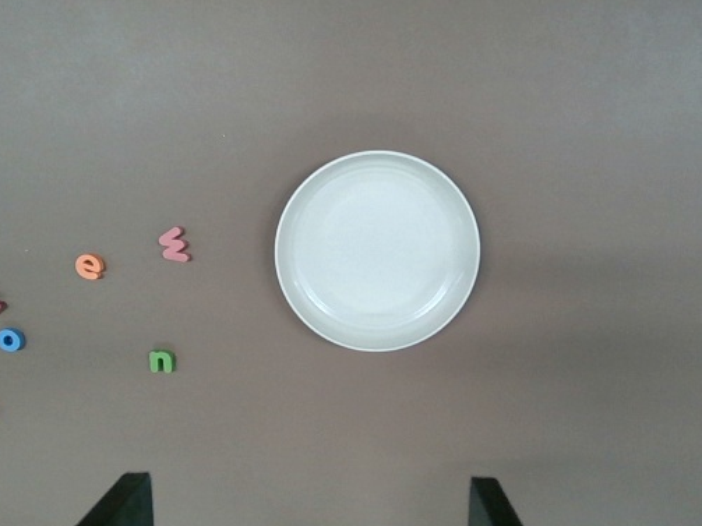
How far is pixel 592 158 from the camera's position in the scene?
1.728 ft

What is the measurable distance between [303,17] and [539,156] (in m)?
0.257

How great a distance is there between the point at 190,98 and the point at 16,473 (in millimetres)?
478

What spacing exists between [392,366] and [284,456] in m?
0.166

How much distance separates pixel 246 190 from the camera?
537 mm

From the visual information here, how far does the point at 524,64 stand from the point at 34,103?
46.5 centimetres

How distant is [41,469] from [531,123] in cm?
65.7

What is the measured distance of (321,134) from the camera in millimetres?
525

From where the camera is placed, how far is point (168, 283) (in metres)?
0.559

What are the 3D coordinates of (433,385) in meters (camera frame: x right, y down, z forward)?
(0.089, 0.134, 0.581)

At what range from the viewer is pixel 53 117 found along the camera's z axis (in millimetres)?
524

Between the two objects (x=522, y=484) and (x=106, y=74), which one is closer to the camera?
(x=106, y=74)

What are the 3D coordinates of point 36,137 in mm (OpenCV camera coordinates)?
(-305, -122, 528)

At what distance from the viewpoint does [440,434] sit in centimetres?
59.4

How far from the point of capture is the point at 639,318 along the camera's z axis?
0.561 m

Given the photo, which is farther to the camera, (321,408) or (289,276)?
(321,408)

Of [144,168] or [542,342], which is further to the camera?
[542,342]

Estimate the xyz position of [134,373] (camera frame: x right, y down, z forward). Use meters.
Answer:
(-0.236, 0.121, 0.582)

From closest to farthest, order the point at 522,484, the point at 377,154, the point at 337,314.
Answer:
the point at 377,154 < the point at 337,314 < the point at 522,484

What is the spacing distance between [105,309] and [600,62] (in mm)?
547

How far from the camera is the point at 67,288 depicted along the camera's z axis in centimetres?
56.1

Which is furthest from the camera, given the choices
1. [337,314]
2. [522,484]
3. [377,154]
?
[522,484]

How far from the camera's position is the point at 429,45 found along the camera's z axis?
1.662ft
